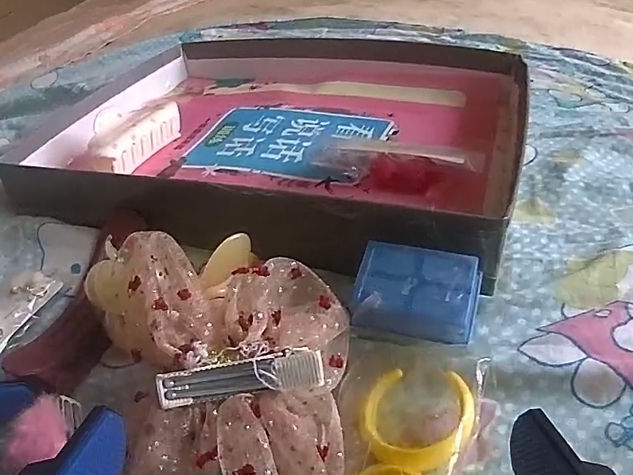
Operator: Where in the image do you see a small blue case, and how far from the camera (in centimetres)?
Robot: (418,291), 16.0cm
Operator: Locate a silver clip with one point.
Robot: (238,370)
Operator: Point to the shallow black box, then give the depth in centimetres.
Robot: (323,227), 18.9cm
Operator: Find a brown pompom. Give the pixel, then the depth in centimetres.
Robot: not found
